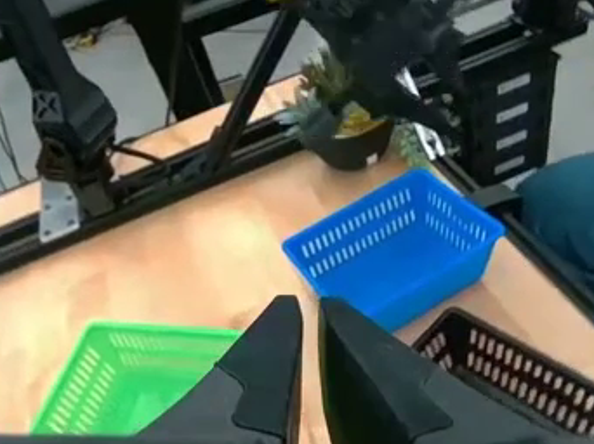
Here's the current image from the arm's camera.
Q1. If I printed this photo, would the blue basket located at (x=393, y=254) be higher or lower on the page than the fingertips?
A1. Higher.

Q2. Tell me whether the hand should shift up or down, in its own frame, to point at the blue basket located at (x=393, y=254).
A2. Down.

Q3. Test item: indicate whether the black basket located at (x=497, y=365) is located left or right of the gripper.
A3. Right.

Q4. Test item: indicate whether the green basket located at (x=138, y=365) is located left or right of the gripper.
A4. Left.

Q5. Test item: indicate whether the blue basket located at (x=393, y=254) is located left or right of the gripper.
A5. Right.

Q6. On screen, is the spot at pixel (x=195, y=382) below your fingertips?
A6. Yes.

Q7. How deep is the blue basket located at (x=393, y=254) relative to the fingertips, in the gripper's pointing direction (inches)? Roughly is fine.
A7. 15 in.

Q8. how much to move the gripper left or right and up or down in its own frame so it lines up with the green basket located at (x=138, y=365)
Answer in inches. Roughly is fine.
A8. 5 in to the left, then 9 in down.

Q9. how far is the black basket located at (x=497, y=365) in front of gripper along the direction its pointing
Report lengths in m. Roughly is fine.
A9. 0.24 m.

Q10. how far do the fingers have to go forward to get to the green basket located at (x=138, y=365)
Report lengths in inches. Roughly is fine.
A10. 13 in.

